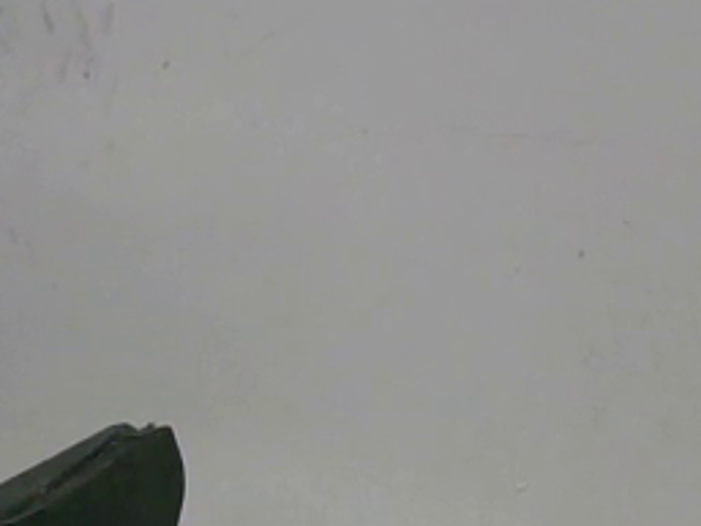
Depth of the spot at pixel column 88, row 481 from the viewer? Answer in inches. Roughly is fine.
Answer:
Somewhere near 5 inches.
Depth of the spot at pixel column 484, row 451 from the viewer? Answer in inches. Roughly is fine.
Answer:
Somewhere near 15 inches.
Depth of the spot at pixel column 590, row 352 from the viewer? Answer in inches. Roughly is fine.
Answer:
Somewhere near 16 inches.
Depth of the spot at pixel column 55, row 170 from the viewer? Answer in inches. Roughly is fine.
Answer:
Somewhere near 15 inches.
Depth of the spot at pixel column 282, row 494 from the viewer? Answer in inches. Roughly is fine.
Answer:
Somewhere near 14 inches.
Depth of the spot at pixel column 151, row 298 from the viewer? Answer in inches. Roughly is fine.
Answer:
Somewhere near 14 inches.
